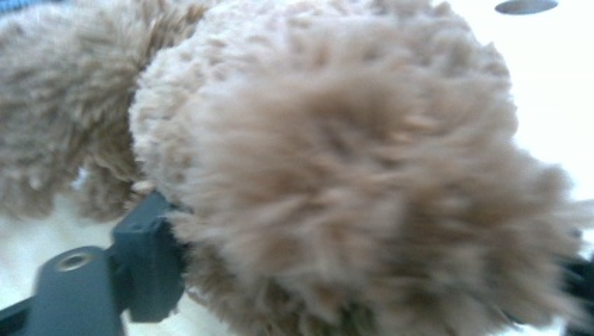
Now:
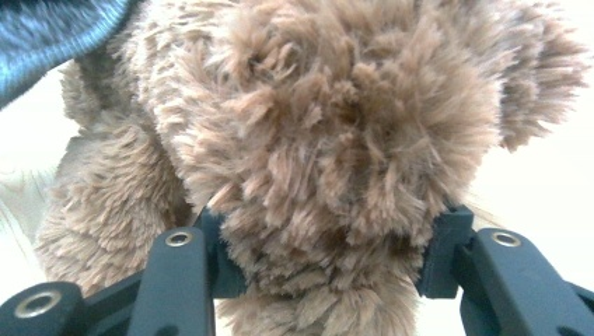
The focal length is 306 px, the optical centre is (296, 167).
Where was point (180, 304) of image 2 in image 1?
out of view
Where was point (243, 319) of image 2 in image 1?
out of view
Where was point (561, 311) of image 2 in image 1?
out of view
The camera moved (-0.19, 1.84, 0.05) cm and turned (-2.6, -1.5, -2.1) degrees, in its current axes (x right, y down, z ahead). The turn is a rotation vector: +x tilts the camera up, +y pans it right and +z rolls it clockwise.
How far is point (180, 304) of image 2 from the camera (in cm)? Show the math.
Match in image 1: out of view, so can't triangulate
Depth ≈ 5.2 cm
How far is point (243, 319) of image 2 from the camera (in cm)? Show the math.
Match in image 1: out of view, so can't triangulate
Depth ≈ 8.3 cm
